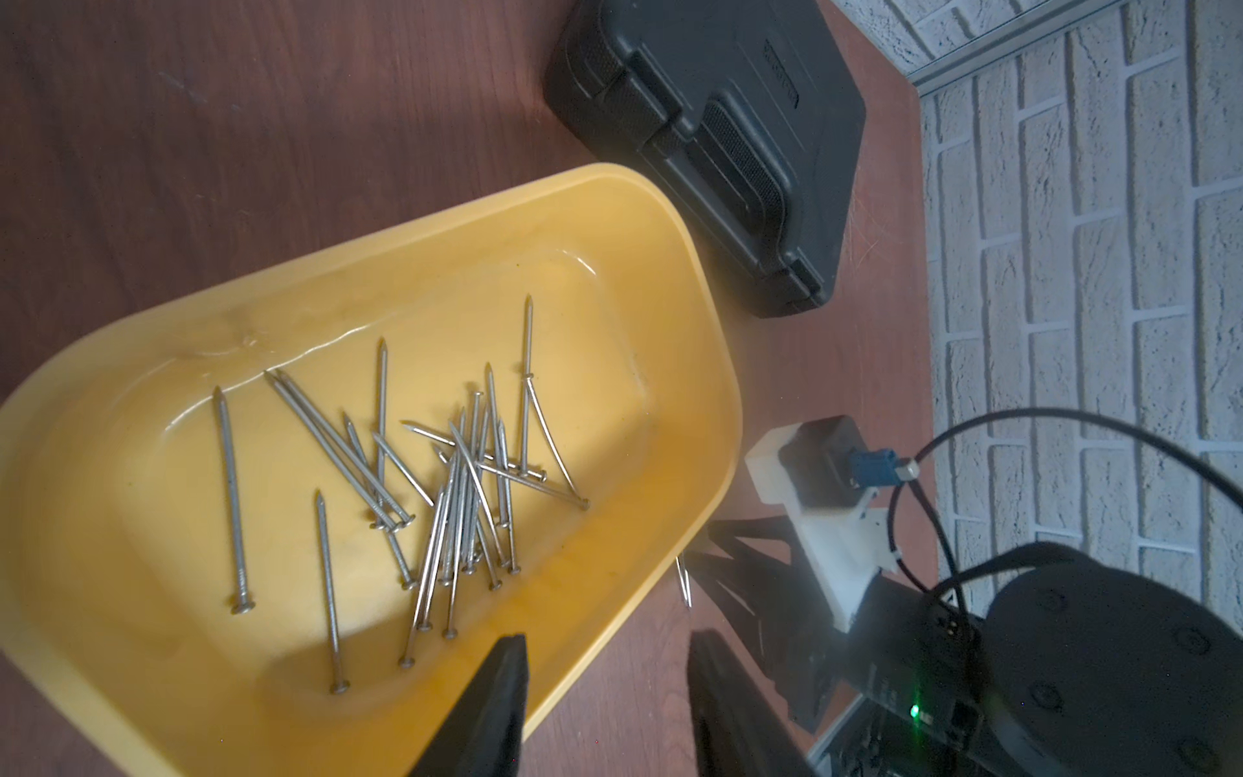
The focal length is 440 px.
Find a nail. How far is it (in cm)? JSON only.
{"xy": [243, 603], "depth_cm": 15.8}
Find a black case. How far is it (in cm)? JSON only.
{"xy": [709, 92], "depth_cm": 23.1}
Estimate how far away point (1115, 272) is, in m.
0.53
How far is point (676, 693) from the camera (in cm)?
30.1
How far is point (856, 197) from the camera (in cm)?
49.6
